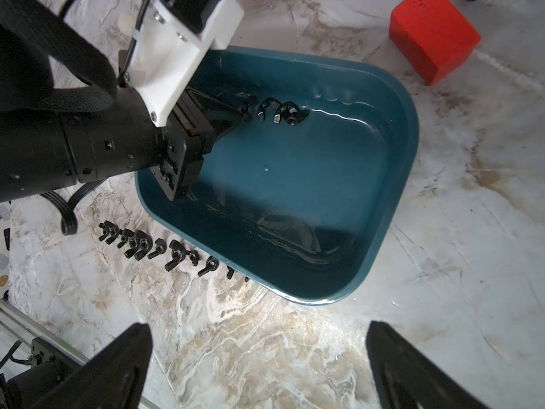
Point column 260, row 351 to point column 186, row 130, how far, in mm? About 232 mm.
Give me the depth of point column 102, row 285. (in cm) About 36.9 cm.
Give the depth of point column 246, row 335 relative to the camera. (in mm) About 265 mm.
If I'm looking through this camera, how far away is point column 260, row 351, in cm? About 25.9 cm.
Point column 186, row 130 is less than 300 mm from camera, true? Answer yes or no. Yes.
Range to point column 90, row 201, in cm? About 38.0 cm.
